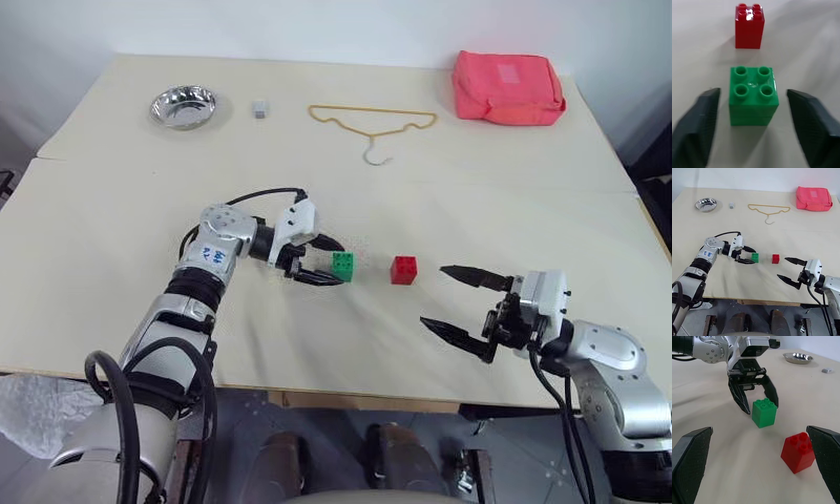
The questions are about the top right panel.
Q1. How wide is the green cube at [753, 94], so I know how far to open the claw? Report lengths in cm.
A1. My estimate is 3.2 cm.

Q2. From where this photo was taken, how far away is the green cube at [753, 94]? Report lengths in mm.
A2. About 91 mm.

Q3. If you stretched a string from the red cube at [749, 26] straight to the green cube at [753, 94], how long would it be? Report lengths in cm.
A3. ~10.1 cm

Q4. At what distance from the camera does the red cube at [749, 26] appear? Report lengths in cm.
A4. Somewhere near 15.9 cm.

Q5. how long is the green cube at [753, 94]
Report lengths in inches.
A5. 1.9 in end to end.

